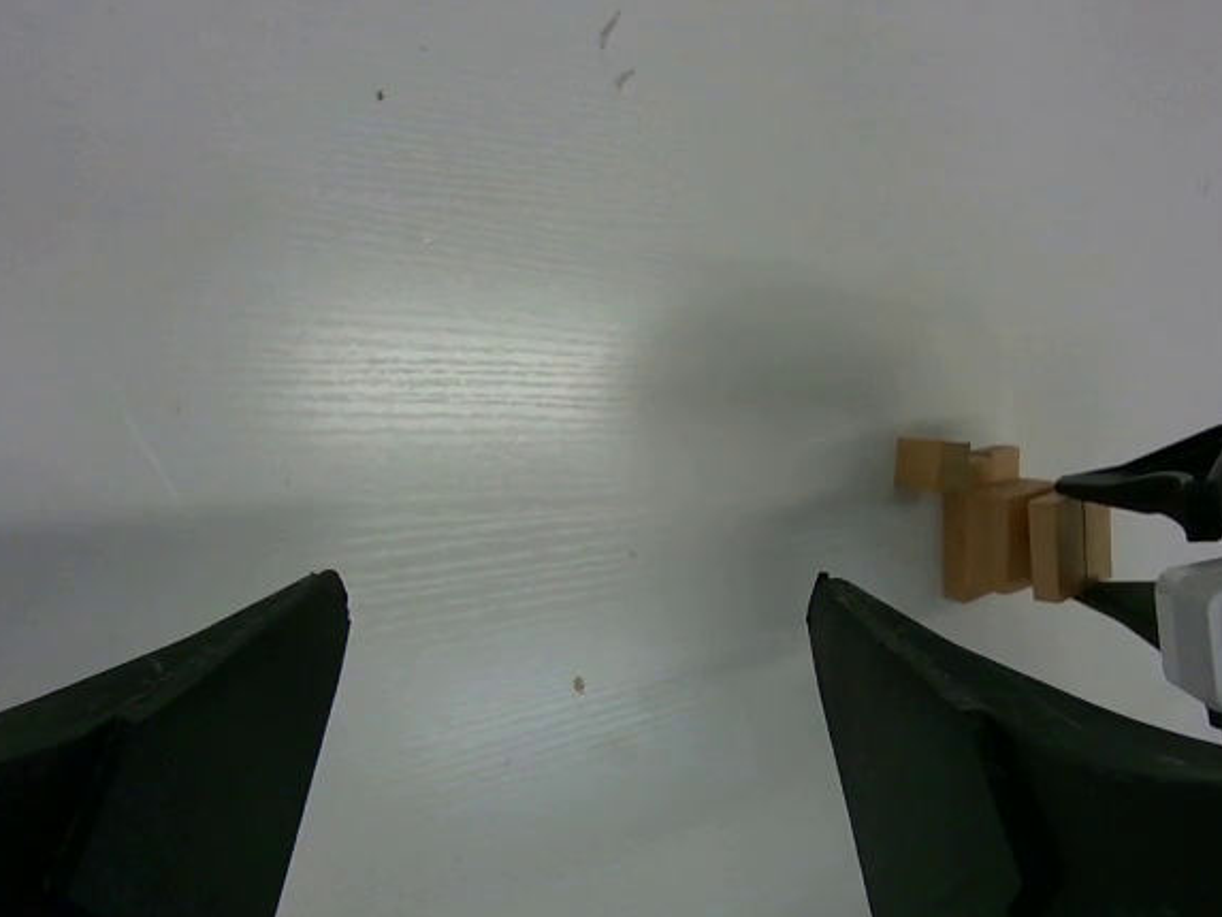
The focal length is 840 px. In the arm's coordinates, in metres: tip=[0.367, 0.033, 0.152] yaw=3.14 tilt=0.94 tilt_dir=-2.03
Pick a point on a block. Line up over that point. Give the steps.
Block: at (933, 465)
Going straight down, the gripper lands at: (364, 531)
Error right in the picture ≈ 0.265 m
Error up in the picture ≈ 0.016 m
Picture right, in the arm's axes = (cos(yaw), sin(yaw)) = (cos(3.14), sin(3.14)) = (-1.000, 0.002)
Picture up, in the arm's axes = (-sin(yaw), cos(yaw)) = (-0.002, -1.000)
Move = error right × picture right + error up × picture up = 0.265 × (-1.000, 0.002) + 0.016 × (-0.002, -1.000) = (-0.265, -0.015) m
Goal = tip + move = (0.367, 0.033) + (-0.265, -0.015) = (0.102, 0.018) m
Distance to move = √((-0.265)² + (-0.015)²) = 0.265 m
Lined up before the move (within 0.02 m)? 0.265 ≥ 0.02, so no
